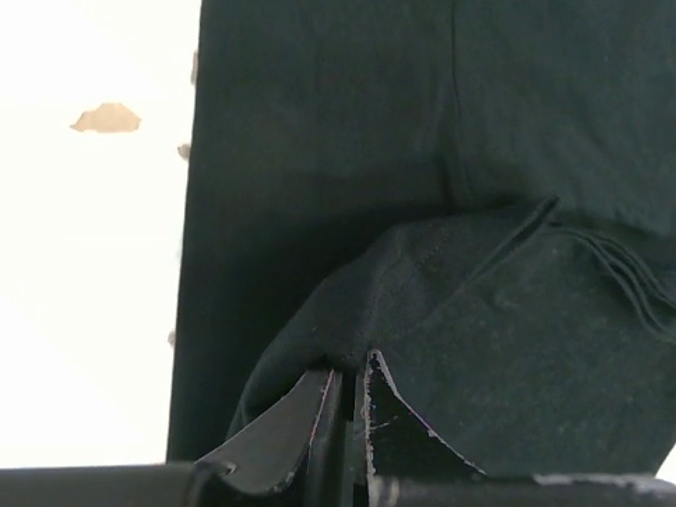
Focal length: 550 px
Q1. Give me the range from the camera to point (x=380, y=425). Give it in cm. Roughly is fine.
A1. ~9 cm.

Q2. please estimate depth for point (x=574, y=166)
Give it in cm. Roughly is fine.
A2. ~23 cm.

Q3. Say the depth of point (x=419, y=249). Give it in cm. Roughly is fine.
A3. ~21 cm.

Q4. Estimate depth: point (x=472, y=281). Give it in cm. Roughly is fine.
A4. ~22 cm.

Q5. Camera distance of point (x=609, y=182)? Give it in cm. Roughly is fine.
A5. ~24 cm.

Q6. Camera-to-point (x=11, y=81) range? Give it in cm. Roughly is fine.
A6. ~15 cm.

